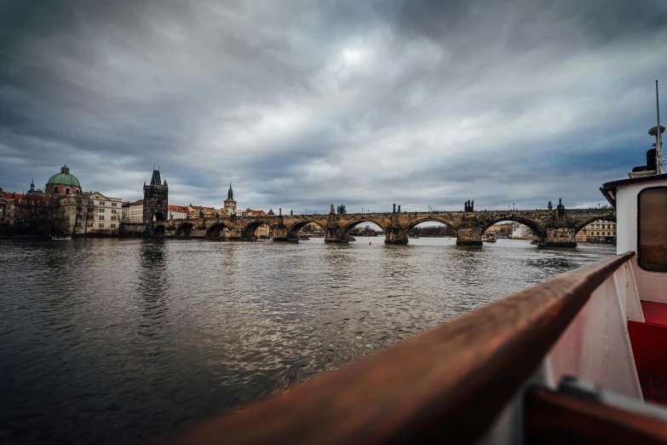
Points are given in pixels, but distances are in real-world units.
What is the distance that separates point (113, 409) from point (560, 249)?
153 feet

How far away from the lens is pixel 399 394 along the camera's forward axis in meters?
0.39

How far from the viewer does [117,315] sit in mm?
7348

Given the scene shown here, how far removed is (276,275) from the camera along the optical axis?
14.1m

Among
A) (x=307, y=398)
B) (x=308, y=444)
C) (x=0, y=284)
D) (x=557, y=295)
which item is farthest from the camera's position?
(x=0, y=284)

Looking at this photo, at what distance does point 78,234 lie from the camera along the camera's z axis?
72.5m

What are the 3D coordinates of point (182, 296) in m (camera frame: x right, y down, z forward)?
(-4.47, 2.19, 9.54)

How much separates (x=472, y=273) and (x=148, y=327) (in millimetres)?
14055

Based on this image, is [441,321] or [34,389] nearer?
[34,389]

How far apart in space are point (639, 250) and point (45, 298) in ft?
45.2

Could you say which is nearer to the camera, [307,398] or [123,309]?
[307,398]

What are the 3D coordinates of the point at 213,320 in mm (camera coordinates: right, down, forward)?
(-2650, 2152, 7098)

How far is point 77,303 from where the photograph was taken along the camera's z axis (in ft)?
27.7

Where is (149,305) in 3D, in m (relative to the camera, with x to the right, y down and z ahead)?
(-4.78, 2.16, 8.36)

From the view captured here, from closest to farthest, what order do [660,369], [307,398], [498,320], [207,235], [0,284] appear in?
[307,398] → [498,320] → [660,369] → [0,284] → [207,235]

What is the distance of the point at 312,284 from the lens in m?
11.9

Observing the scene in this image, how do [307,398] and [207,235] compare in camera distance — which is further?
[207,235]

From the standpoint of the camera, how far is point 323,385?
0.41m

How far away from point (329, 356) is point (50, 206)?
86039 mm

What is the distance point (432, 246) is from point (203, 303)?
4130 cm

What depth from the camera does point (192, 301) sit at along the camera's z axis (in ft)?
29.1

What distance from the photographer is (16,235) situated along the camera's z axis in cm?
5753

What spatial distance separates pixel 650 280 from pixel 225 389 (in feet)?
23.3
